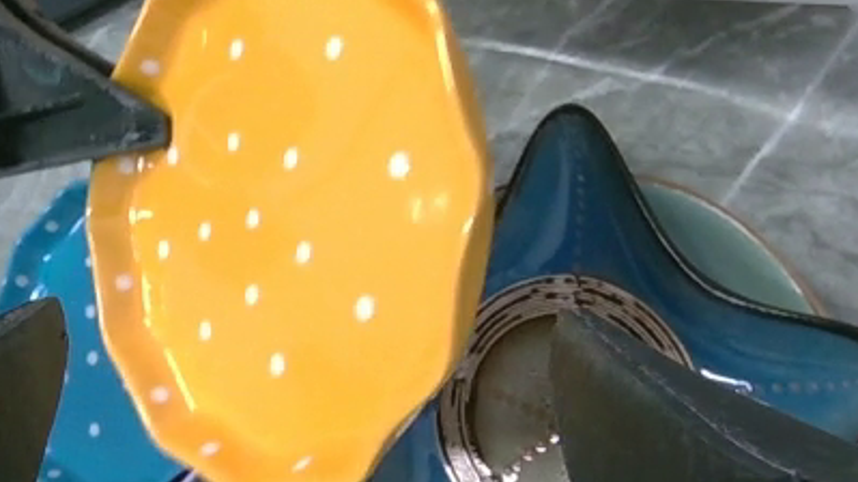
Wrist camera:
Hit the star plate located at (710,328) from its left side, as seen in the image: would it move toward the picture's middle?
No
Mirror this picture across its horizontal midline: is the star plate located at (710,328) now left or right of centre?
Right
